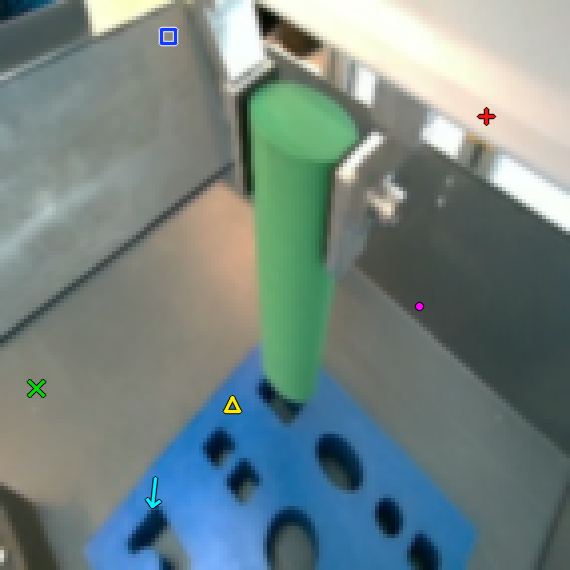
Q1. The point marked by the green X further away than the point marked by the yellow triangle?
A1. Yes

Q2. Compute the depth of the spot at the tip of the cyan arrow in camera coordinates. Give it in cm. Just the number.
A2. 28.9

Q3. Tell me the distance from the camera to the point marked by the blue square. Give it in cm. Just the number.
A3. 52.4

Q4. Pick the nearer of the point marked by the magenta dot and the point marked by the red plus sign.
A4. point marked by the red plus sign

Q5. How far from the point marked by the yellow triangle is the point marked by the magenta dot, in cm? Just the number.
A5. 24.2

